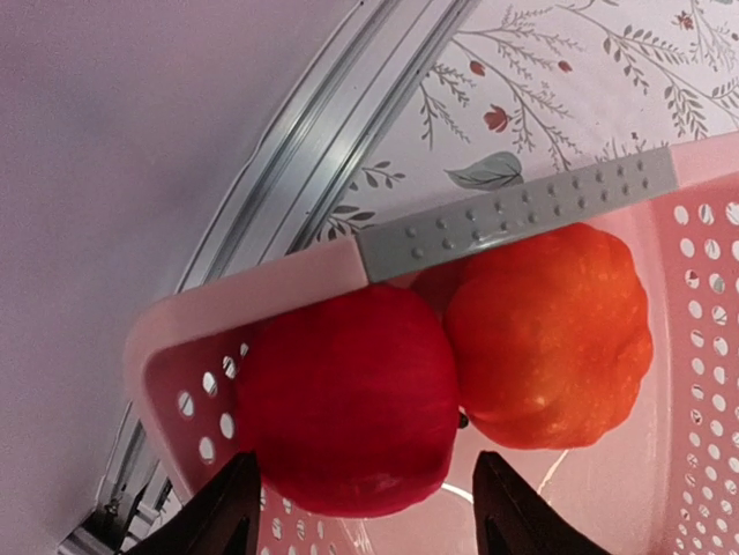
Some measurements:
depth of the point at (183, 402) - 3.7 inches.
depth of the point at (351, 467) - 3.7 inches.
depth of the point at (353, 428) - 3.7 inches.
